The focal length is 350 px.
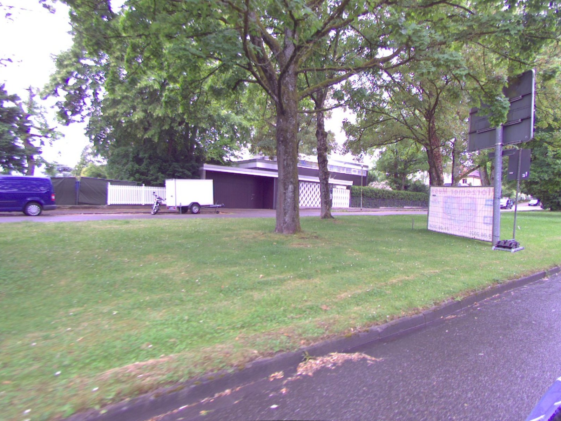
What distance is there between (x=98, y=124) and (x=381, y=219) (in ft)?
62.1

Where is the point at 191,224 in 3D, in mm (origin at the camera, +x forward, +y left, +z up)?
(12509, 3148, -469)

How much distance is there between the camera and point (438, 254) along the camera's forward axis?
8.74 meters

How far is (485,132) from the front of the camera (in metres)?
11.6

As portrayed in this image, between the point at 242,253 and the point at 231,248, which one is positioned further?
the point at 231,248

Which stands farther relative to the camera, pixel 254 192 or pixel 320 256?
pixel 254 192

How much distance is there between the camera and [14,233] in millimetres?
9156

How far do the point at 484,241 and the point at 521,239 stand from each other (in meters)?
1.90

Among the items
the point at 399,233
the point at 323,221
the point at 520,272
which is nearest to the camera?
the point at 520,272

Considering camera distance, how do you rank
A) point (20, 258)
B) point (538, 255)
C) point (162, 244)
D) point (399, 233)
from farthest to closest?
point (399, 233) > point (538, 255) > point (162, 244) > point (20, 258)

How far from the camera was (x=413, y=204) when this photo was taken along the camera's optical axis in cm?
5026

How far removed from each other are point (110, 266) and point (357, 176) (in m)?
46.9

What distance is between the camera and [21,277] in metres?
5.62

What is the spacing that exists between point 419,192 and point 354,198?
51.6 ft

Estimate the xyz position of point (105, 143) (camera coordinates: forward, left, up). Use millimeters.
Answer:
(25237, 12526, 4606)

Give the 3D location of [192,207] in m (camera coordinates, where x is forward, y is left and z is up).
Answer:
(21.32, 5.33, 0.20)

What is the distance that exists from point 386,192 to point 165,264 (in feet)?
137

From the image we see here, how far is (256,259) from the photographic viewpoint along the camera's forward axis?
7.14 meters

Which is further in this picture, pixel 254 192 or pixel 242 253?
pixel 254 192

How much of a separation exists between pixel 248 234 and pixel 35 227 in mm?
6014

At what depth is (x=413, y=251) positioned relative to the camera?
911 cm

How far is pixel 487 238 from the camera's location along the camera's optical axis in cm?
1132

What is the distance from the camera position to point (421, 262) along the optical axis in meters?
7.63
